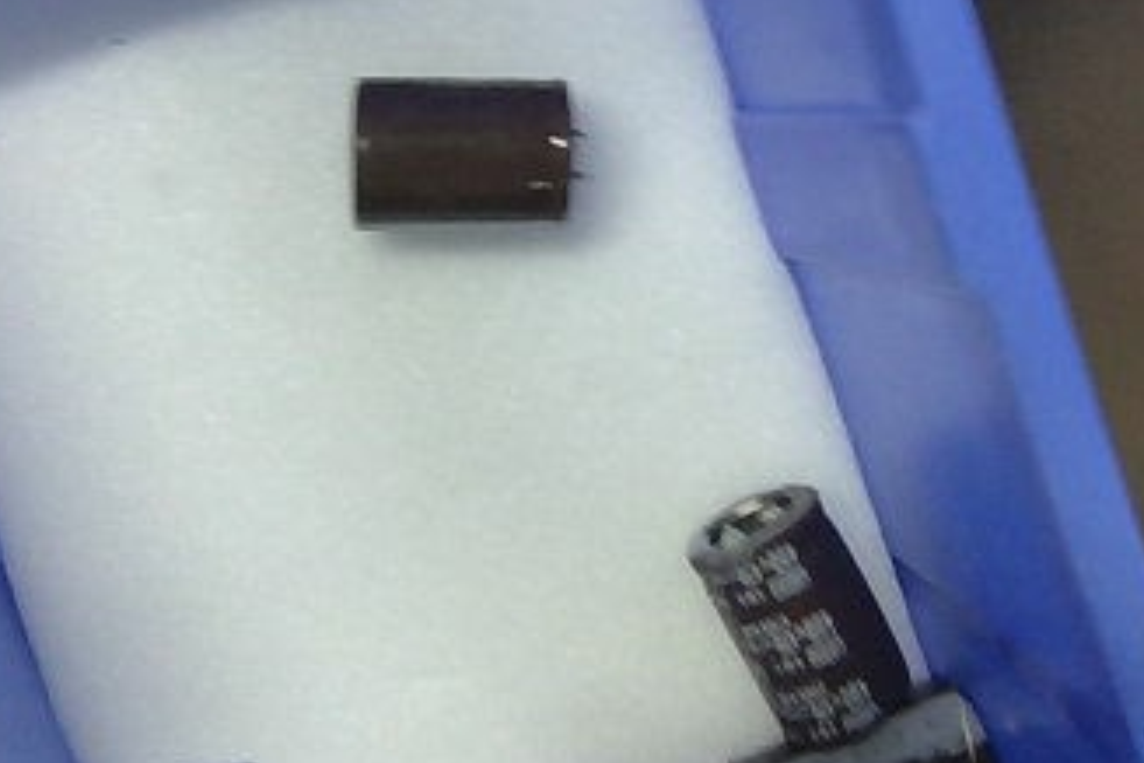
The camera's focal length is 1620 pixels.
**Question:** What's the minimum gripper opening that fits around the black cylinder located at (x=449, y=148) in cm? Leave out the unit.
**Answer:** 2.7

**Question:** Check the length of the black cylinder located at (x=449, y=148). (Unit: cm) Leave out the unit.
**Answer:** 4.2

